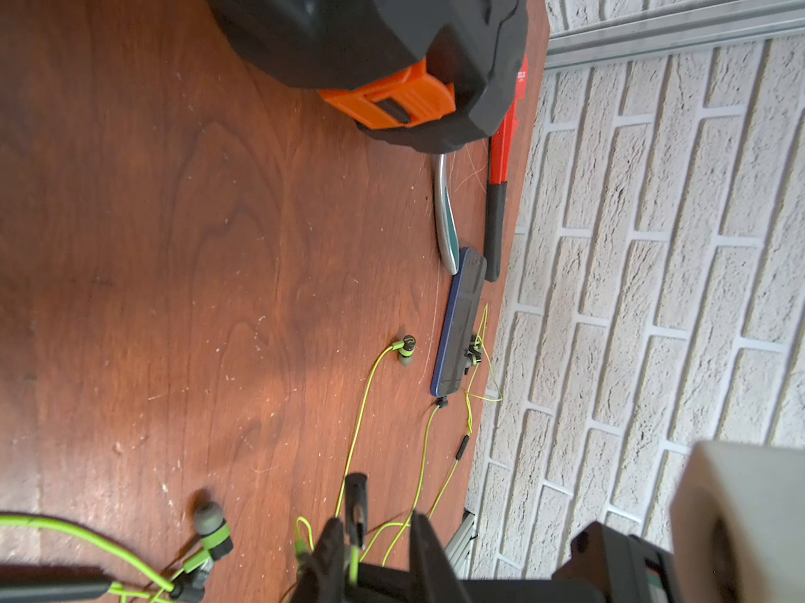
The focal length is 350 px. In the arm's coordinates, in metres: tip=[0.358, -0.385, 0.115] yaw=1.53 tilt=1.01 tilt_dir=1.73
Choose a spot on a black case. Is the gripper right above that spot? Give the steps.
Black case: pixel (322, 45)
Where the gripper would land: (183, 419)
Offset right in the image ≈ 0.031 m
Offset up in the image ≈ 0.119 m
Image right, in the arm's axes = (cos(yaw), sin(yaw)) = (cos(1.53), sin(1.53)) = (0.041, 0.999)
Image up, in the arm's axes = (-sin(yaw), cos(yaw)) = (-0.999, 0.041)
Move = offset right × image right + offset up × image up = 0.031 × (0.041, 0.999) + 0.119 × (-0.999, 0.041) = (-0.118, 0.036) m
Goal = tip + move = (0.358, -0.385) + (-0.118, 0.036) = (0.240, -0.349) m
Distance to move = √((-0.118)² + 0.036²) = 0.123 m
Lined up (within 0.02 m)? 0.123 ≥ 0.02, so no
